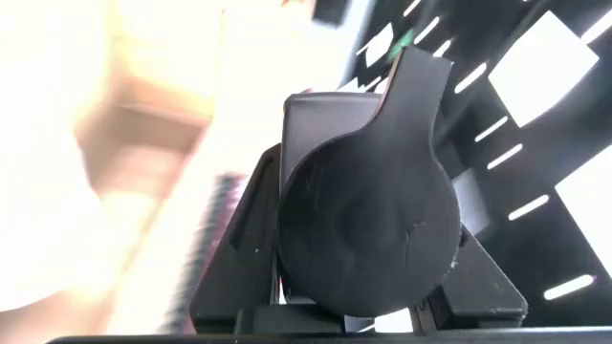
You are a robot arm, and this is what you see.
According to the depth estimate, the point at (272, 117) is 37 in from the camera.
